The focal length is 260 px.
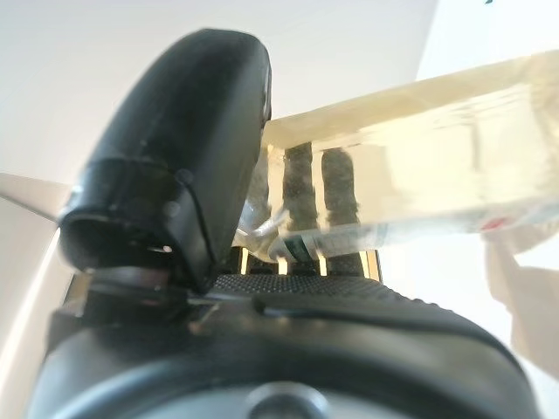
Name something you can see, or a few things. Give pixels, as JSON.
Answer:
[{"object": "bottle", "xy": [419, 167]}]

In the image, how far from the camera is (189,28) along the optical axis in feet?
0.778
